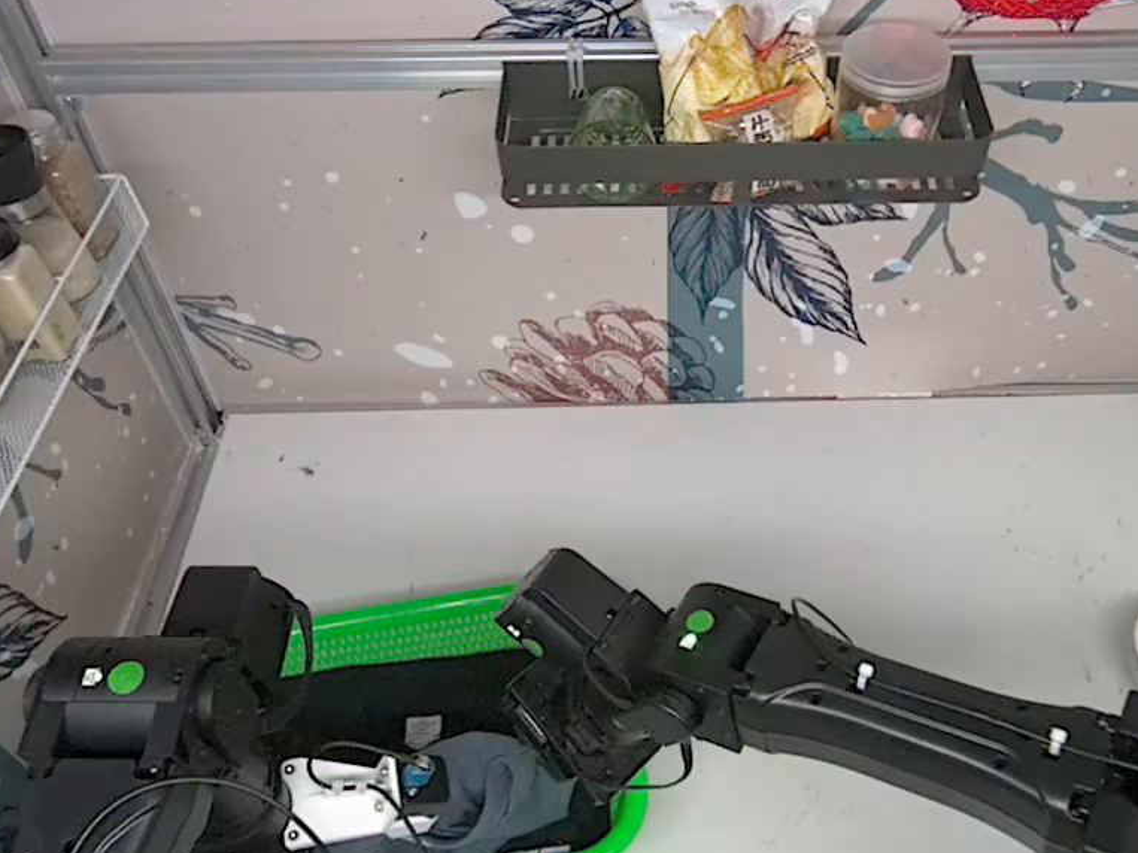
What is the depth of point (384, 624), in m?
0.959
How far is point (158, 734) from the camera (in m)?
0.461
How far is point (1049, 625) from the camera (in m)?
1.038
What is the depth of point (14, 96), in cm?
93.8
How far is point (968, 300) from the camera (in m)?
1.211
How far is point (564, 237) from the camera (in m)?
1.137
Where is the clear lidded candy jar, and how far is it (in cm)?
(892, 73), 83.3 cm
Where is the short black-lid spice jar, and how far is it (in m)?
(5, 275), 0.767 m
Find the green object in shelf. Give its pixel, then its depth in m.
(613, 123), 0.962 m
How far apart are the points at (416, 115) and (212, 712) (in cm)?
70.3
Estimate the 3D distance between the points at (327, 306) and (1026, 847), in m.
0.925
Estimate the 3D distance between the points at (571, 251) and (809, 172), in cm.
33.4
